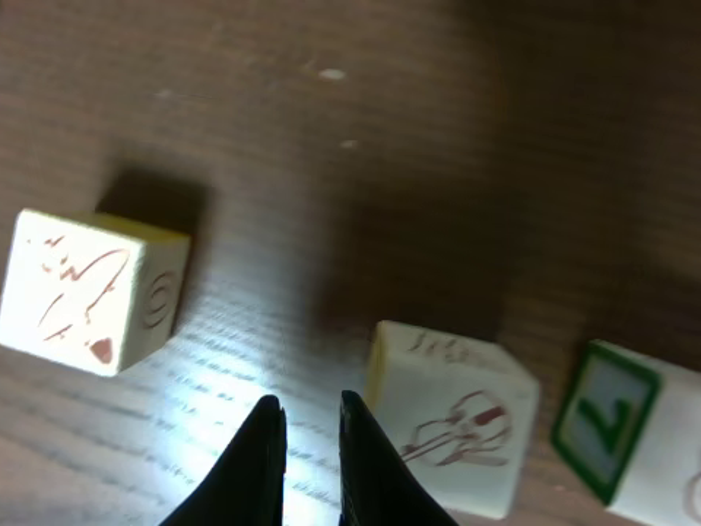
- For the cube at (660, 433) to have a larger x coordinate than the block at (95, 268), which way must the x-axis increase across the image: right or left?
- Right
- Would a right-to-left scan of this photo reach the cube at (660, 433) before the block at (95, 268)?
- Yes
